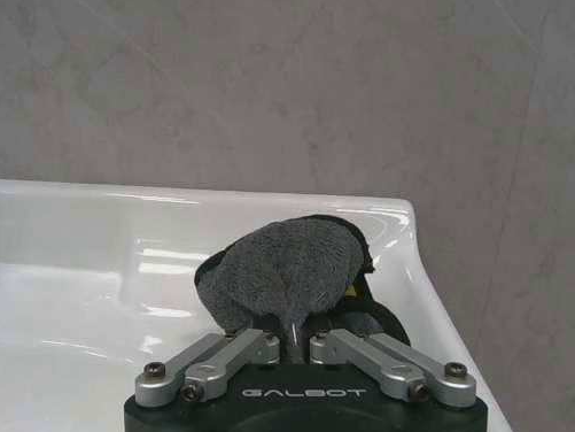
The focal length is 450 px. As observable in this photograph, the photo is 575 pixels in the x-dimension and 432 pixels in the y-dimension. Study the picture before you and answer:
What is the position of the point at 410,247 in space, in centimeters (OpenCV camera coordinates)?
(8.9, 2.3, 32.9)

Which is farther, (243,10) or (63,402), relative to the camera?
(243,10)

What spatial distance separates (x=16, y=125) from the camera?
1.177 feet

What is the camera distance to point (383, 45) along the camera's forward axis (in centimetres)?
33.2

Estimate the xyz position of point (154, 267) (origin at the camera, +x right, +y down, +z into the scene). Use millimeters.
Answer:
(-105, 40, 348)

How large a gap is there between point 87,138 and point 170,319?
167mm

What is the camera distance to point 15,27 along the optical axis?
1.094 ft

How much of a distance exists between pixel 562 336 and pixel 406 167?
213mm

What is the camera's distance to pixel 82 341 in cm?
29.2

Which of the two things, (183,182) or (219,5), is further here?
(183,182)

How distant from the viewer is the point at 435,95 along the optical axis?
1.122 ft

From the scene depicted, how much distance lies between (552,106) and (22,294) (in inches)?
16.76

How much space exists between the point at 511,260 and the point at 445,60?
174 mm

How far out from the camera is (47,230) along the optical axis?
1.179 ft

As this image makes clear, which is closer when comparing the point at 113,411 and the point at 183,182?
the point at 113,411

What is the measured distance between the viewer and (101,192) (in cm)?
35.9

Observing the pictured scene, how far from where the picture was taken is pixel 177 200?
0.36 metres
